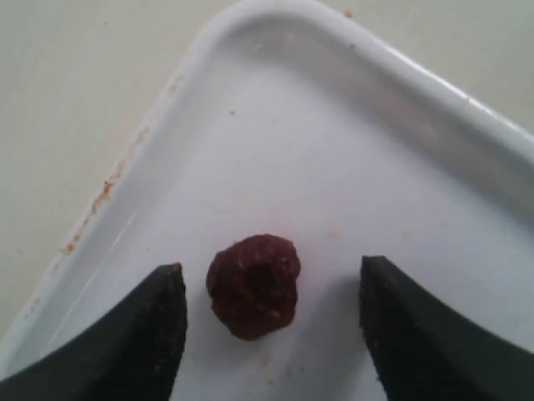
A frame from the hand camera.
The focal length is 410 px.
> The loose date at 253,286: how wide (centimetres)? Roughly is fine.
3 centimetres
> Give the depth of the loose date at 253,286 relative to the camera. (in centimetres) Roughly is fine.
12 centimetres
